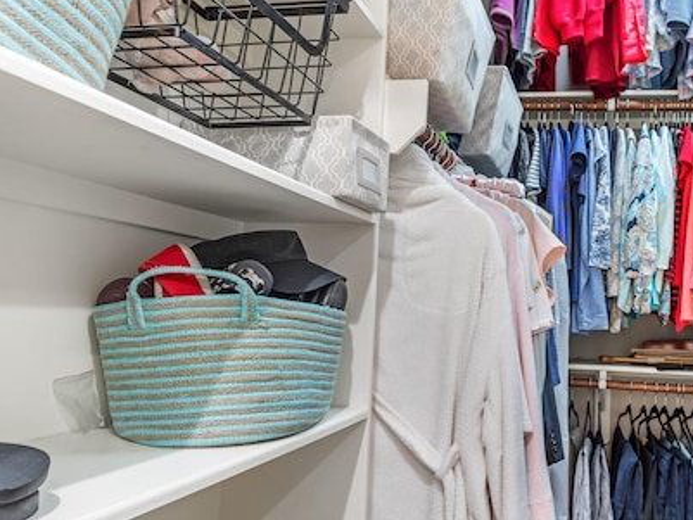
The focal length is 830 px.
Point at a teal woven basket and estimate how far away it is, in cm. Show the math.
Position in the image: (216, 365)
Endpoints: (102, 365), (339, 365)
Apparent span = 339 - 102 = 237 px
True span ≈ 34.6 cm
Depth = focal length * true span / apparent span = 830 * 34.6 / 237 = 121.2 cm
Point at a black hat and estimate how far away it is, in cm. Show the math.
Position in the image: (272, 258)
Endpoints: (196, 244), (343, 279)
Apparent span = sqrt((343 - 196)^2 + (279 - 244)^2) = 151 px
True span ≈ 25.0 cm
Depth = focal length * true span / apparent span = 830 * 25.0 / 151 = 137.4 cm
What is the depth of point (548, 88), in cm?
308.7
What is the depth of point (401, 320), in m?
1.65
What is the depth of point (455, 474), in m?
1.62
